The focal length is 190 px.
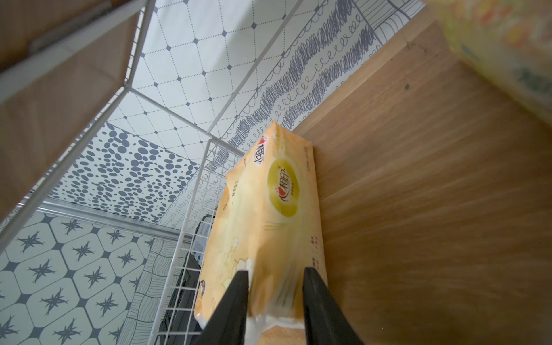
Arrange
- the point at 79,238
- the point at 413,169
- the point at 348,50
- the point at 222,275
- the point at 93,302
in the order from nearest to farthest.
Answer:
the point at 413,169 → the point at 222,275 → the point at 348,50 → the point at 93,302 → the point at 79,238

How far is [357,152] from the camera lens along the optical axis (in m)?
0.135

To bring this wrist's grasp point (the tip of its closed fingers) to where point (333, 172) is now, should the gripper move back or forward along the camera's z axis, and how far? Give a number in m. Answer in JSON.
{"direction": "forward", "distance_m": 0.050}

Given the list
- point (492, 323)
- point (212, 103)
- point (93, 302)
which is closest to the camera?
point (492, 323)

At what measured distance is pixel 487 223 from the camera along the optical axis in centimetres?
7.2

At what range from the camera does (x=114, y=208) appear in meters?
0.611

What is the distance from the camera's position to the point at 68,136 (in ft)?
0.431

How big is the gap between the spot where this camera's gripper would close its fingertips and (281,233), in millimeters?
21

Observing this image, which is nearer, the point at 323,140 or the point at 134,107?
the point at 323,140

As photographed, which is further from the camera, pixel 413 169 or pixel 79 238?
pixel 79 238

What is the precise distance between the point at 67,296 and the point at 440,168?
2.645 ft

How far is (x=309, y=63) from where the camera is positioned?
1.017 ft

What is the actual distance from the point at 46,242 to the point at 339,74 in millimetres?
831

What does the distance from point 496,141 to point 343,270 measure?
3.48 inches

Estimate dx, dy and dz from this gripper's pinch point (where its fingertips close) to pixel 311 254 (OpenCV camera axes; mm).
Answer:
(21, -6, 14)

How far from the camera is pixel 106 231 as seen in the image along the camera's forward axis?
622 millimetres

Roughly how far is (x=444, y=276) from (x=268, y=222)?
0.077 metres

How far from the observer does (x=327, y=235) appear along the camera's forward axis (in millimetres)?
128

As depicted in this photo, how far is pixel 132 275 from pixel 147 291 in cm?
6.8

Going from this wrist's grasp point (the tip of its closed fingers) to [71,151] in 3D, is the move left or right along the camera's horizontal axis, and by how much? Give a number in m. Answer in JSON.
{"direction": "left", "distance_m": 0.146}

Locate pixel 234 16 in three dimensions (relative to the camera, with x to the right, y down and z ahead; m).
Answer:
(-0.054, -0.193, 0.263)

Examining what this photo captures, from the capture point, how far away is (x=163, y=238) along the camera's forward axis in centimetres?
71.3

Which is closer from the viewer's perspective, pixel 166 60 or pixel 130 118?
pixel 166 60

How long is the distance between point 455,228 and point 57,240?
0.842 metres

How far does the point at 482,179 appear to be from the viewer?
0.078 meters

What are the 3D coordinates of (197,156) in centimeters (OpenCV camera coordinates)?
(-17.8, -2.7, 45.5)

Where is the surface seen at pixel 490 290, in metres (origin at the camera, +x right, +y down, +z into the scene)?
(0.073, 0.038, 0.065)
